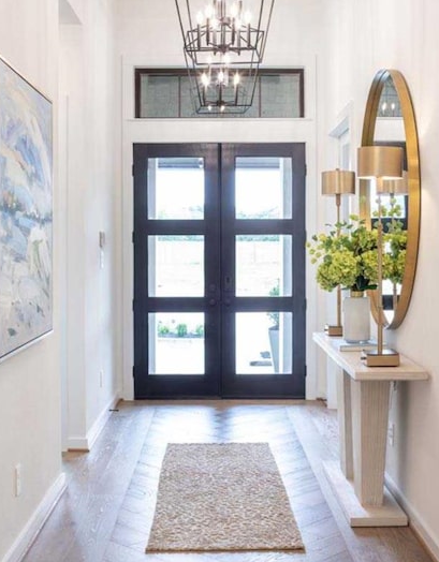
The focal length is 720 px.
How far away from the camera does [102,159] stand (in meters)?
5.59

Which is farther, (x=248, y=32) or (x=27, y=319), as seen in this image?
(x=248, y=32)

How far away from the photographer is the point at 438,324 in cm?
314

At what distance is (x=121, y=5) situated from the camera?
6170 millimetres

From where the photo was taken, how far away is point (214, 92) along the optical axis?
6277 millimetres

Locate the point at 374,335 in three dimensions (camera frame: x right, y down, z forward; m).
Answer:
(0.93, 0.33, 4.35)

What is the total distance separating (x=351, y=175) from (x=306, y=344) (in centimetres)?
215

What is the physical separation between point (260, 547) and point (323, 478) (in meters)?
1.06

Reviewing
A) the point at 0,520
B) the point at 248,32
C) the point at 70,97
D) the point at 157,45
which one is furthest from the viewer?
the point at 157,45

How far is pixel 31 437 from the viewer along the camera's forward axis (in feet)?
11.1

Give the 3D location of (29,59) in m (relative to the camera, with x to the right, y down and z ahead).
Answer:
(-0.89, -1.03, 3.29)

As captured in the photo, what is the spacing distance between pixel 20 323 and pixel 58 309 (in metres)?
0.92

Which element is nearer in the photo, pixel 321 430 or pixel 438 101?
pixel 438 101

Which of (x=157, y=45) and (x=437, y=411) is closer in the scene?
(x=437, y=411)

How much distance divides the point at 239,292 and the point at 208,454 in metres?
1.95

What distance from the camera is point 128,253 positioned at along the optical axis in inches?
249

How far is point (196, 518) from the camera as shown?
11.8 ft

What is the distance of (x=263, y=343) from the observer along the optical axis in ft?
21.0

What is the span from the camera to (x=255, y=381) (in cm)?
640

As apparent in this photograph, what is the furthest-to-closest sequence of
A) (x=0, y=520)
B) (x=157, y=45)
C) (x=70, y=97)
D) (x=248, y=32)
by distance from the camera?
(x=157, y=45) → (x=70, y=97) → (x=248, y=32) → (x=0, y=520)

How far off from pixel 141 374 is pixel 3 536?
3461 mm

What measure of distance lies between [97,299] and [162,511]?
6.47 feet

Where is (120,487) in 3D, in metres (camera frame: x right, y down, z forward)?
(-0.56, 1.16, 4.09)
